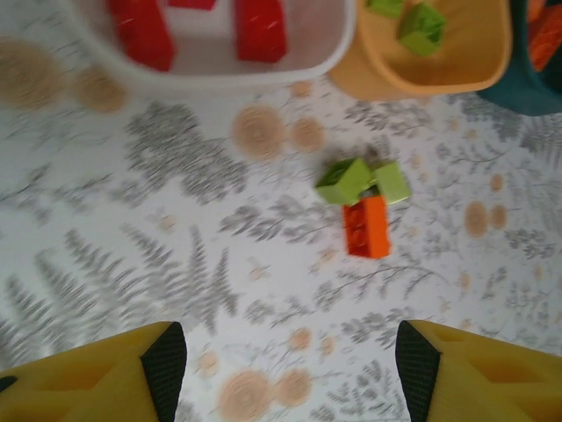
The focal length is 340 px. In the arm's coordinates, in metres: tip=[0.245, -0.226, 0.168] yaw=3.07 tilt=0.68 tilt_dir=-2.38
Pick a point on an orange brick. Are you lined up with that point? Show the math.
Orange brick: at (367, 227)
Spot straight below the gripper: (179, 272)
Error right in the picture ≈ 0.134 m
Error up in the picture ≈ 0.028 m
Picture right, in the arm's axes = (cos(yaw), sin(yaw)) = (cos(3.07), sin(3.07)) = (-0.997, 0.072)
Picture up, in the arm's axes = (-sin(yaw), cos(yaw)) = (-0.072, -0.997)
Move = error right × picture right + error up × picture up = 0.134 × (-0.997, 0.072) + 0.028 × (-0.072, -0.997) = (-0.136, -0.018) m
Goal = tip + move = (0.245, -0.226) + (-0.136, -0.018) = (0.109, -0.244) m
Distance to move = √((-0.136)² + (-0.018)²) = 0.137 m
Lined up (within 0.02 m)? 0.137 ≥ 0.02, so no
